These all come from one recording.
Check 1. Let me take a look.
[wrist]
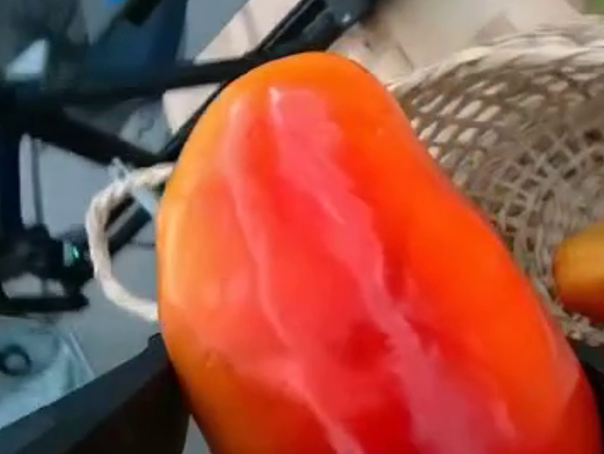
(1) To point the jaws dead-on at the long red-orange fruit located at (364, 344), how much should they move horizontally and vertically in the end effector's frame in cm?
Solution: Left 0.5 cm and up 1.9 cm
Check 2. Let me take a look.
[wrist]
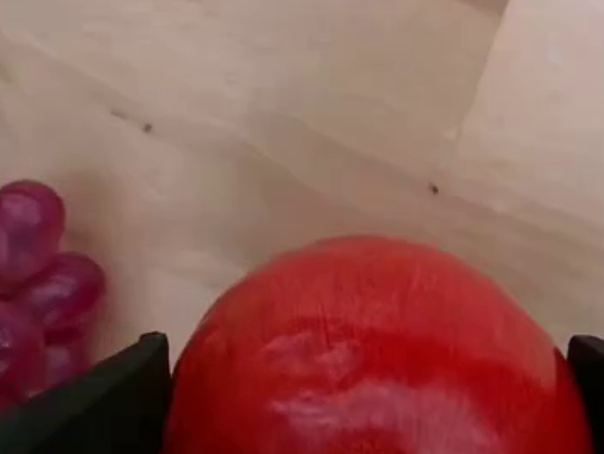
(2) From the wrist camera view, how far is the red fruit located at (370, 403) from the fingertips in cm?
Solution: 3.4 cm
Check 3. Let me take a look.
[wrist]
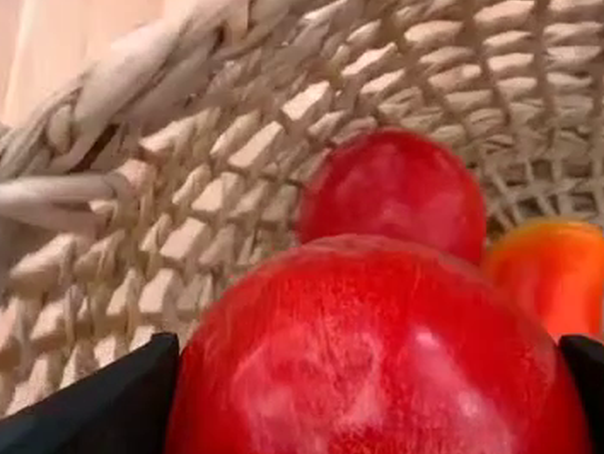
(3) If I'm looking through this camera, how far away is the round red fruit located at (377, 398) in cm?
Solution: 7.8 cm
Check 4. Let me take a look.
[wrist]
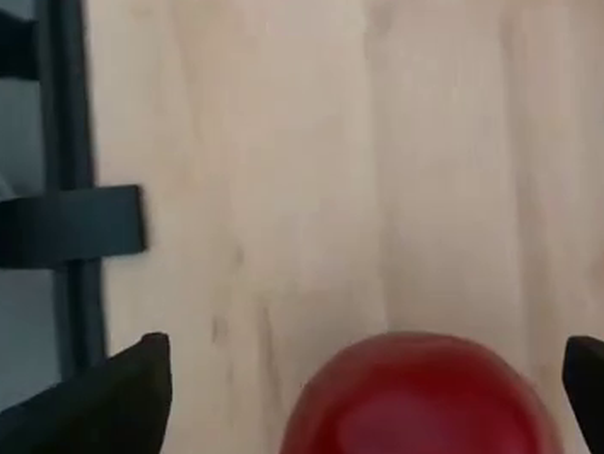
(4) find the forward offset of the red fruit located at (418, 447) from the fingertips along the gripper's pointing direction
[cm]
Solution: 0.8 cm
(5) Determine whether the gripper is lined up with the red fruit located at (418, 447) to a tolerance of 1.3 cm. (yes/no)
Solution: No
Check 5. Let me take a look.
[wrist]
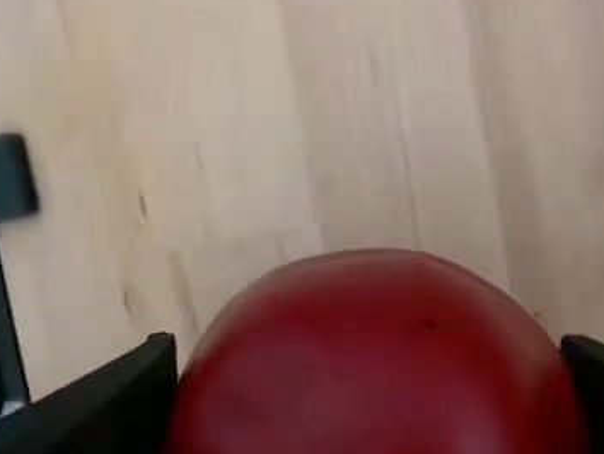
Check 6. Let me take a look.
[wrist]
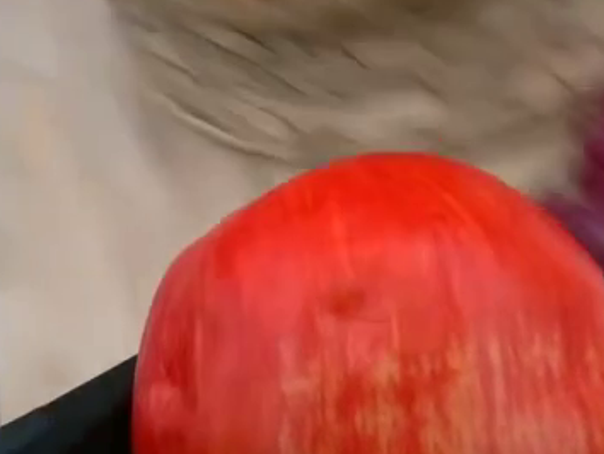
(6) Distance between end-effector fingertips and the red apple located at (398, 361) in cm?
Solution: 5.0 cm
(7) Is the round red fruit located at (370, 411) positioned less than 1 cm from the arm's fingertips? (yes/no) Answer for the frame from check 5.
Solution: No
